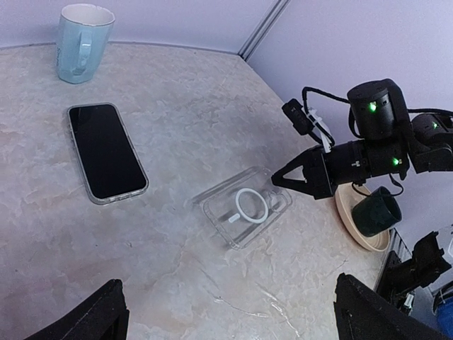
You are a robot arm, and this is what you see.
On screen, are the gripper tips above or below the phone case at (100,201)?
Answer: below
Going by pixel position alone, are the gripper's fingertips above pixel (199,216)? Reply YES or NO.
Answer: NO
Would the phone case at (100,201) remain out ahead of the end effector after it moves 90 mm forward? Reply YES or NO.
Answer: YES
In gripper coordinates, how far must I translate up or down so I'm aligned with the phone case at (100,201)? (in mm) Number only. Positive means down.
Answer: 52
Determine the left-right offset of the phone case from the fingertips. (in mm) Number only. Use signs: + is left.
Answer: 139
